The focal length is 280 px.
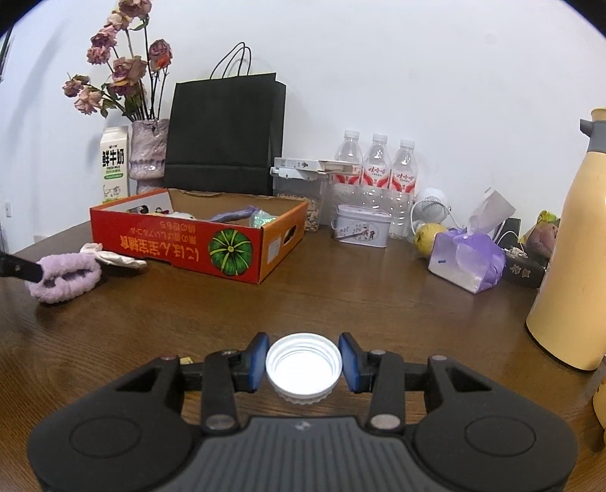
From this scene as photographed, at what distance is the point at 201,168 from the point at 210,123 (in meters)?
0.100

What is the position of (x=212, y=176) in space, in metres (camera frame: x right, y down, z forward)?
(-0.193, -0.205, 0.546)

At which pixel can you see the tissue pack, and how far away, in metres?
(468, 261), 0.376 metres

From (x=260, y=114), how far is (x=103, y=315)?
17.53 inches

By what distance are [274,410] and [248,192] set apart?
0.465 meters

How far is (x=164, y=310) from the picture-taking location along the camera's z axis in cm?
26.0

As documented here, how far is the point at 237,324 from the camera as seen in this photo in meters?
0.258

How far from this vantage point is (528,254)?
0.503 meters

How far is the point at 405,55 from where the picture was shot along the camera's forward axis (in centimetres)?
47.4

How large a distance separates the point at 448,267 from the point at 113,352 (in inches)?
17.61

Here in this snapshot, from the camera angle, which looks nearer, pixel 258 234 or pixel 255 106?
pixel 258 234

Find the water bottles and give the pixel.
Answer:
(377, 170)

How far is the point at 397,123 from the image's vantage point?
21.54 inches

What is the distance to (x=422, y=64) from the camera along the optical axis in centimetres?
47.6

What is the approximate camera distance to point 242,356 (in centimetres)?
10.4

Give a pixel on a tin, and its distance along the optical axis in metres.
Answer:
(362, 230), 0.520 metres

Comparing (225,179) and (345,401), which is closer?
(345,401)

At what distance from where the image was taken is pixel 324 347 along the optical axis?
0.137m

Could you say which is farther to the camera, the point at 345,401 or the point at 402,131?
the point at 402,131

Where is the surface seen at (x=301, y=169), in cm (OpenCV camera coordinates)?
(-0.6, -19.6, 50.5)
